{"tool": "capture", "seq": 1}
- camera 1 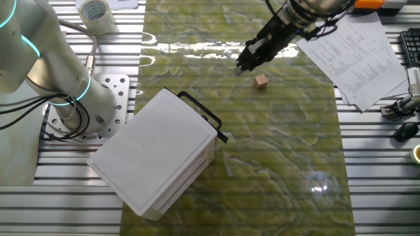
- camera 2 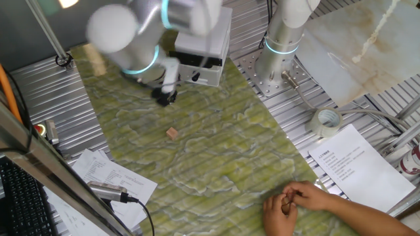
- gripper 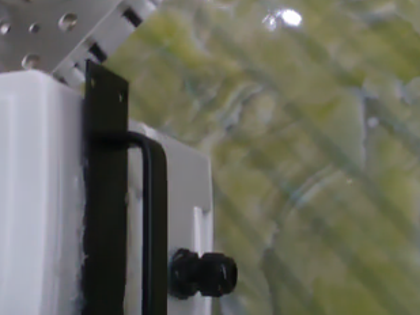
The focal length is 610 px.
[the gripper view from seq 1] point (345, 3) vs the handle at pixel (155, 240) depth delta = 5.9 inches
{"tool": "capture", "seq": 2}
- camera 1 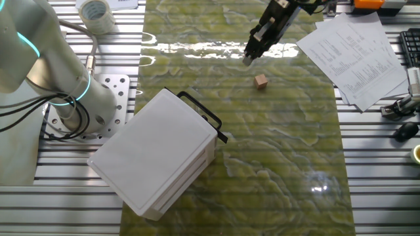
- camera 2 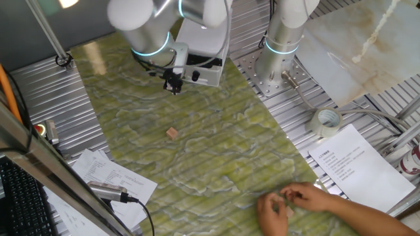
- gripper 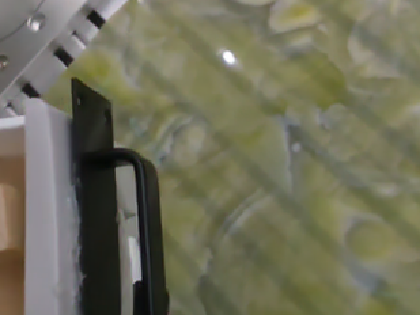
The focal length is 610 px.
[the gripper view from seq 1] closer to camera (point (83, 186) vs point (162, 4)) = point (83, 186)
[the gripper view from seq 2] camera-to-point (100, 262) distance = 10.9 inches
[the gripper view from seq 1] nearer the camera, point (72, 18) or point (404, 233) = point (404, 233)
